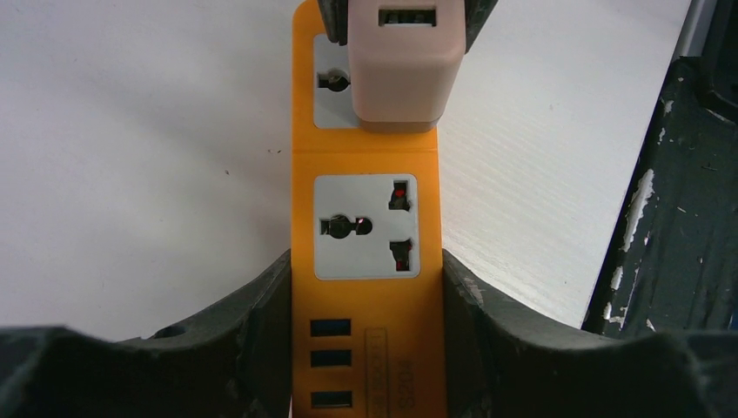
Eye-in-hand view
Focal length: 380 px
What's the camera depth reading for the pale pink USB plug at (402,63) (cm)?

8.1 cm

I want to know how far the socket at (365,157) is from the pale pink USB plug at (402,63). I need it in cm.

4.3 cm

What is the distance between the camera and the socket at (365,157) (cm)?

12.1 cm

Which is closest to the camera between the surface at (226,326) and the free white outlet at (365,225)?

The surface at (226,326)

